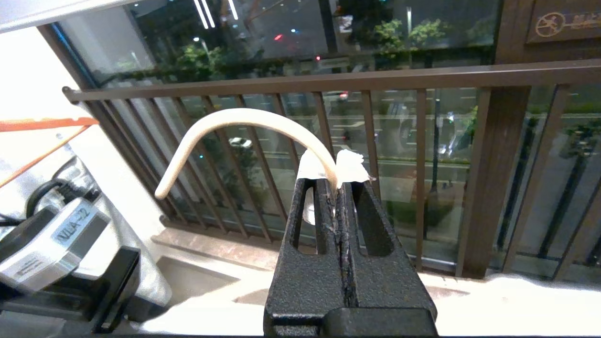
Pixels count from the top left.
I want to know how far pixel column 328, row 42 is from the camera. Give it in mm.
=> 717 millimeters
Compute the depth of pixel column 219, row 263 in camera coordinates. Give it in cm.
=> 170.0 centimeters
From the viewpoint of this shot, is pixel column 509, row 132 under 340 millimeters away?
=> no
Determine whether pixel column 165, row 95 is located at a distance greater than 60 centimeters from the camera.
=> yes
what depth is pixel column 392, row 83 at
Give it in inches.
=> 25.7 inches
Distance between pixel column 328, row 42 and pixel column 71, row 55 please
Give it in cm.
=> 101.0 centimeters
